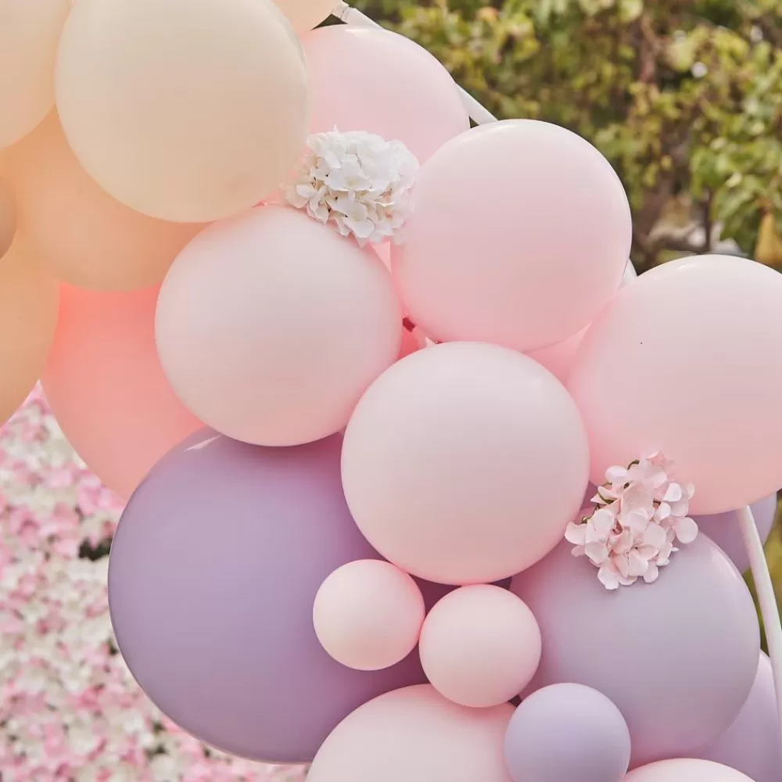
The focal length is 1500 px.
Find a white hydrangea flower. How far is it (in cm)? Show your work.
Location: (355, 184)
Endpoints: (299, 168), (408, 199)
Size in the image = sqrt((408 - 299)**2 + (199 - 168)**2) = 113 px
Physical size ~ 12.3 cm
Distance from the camera = focal length * physical size / size in the image = 1500 * 12.3 / 113 = 163.3 cm
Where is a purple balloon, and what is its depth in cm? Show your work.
Location: (240, 595)
Endpoints: (207, 431), (275, 762)
Size in the image = sqrt((275 - 207)**2 + (762 - 431)**2) = 338 px
Physical size ~ 37.3 cm
Distance from the camera = focal length * physical size / size in the image = 1500 * 37.3 / 338 = 165.5 cm
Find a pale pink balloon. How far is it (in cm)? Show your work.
Location: (464, 462)
Endpoints: (352, 511), (577, 413)
Size in the image = sqrt((577 - 352)**2 + (511 - 413)**2) = 245 px
Physical size ~ 25.4 cm
Distance from the camera = focal length * physical size / size in the image = 1500 * 25.4 / 245 = 155.5 cm
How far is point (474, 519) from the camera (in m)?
1.544
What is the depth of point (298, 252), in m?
1.601
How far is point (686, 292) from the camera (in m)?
1.605
